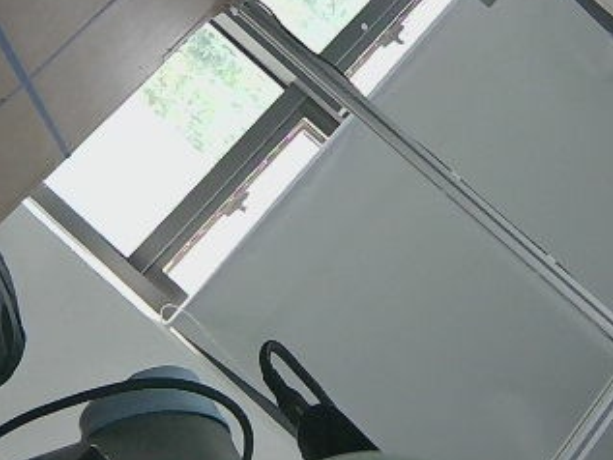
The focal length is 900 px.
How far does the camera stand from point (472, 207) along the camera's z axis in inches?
60.45

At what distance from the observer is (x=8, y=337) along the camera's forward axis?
2218 millimetres

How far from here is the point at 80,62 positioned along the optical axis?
1.152 meters

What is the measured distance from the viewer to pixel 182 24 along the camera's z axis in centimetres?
140.4

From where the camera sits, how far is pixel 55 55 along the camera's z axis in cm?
106.5
